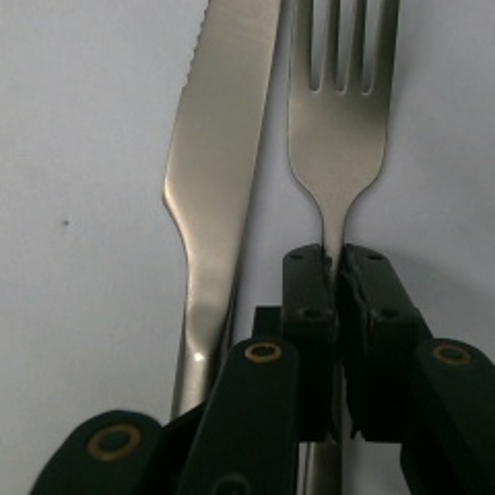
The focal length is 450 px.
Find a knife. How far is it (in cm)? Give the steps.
Position in the image: (221, 108)
Endpoints: (165, 198), (247, 211)
Apparent size = √((247 − 165)² + (211 − 198)²) = 83 px
Physical size ≈ 2.0 cm
Depth = focal length × physical size ÷ apparent size = 450 × 2.0 ÷ 83 = 10.8 cm
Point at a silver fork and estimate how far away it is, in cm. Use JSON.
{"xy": [339, 116], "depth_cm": 8.6}
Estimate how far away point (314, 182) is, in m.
0.10
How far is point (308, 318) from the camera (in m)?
0.07
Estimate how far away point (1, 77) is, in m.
0.11
